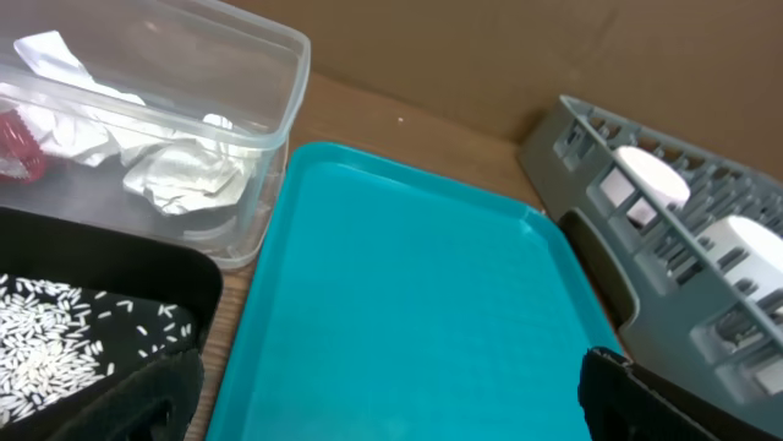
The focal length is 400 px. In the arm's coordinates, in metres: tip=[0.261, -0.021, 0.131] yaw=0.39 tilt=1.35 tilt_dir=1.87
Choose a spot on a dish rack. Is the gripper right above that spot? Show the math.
Dish rack: pixel (700, 335)
Where the gripper would land: below the image
Gap right in the image: about 0.302 m
Gap up in the image: about 0.137 m
Image right, in the arm's axes = (cos(yaw), sin(yaw)) = (cos(0.39), sin(0.39)) = (0.925, 0.380)
Image up, in the arm's axes = (-sin(yaw), cos(yaw)) = (-0.380, 0.925)
Move = gap right * image right + gap up * image up = 0.302 * (0.925, 0.380) + 0.137 * (-0.380, 0.925) = (0.227, 0.241) m
New position = tip + move = (0.261, -0.021) + (0.227, 0.241) = (0.488, 0.220) m
Distance to move = sqrt(0.227^2 + 0.241^2) = 0.331 m
Lined up (within 0.02 m)? 0.331 >= 0.02, so no
